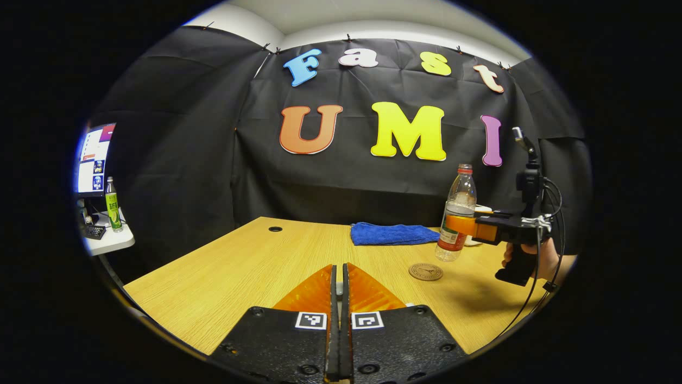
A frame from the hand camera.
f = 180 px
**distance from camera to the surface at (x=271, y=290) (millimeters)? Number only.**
250

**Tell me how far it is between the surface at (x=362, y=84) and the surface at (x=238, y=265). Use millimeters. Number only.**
972

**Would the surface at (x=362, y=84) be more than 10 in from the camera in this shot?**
yes

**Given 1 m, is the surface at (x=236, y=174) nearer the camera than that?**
yes

